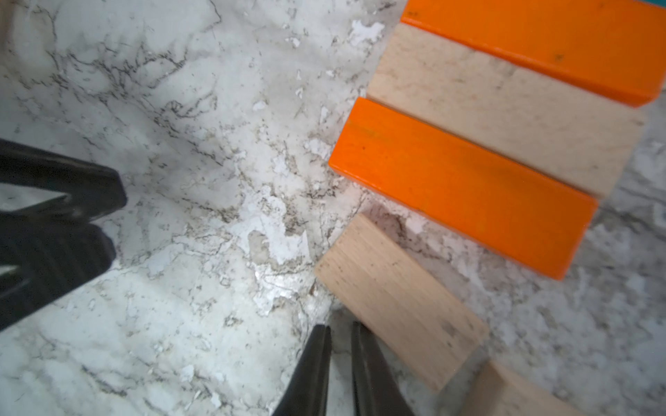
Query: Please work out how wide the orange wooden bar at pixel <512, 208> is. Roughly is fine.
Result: 3 centimeters
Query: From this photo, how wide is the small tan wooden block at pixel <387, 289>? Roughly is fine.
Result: 3 centimeters
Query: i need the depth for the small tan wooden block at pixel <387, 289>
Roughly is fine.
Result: 8 centimeters
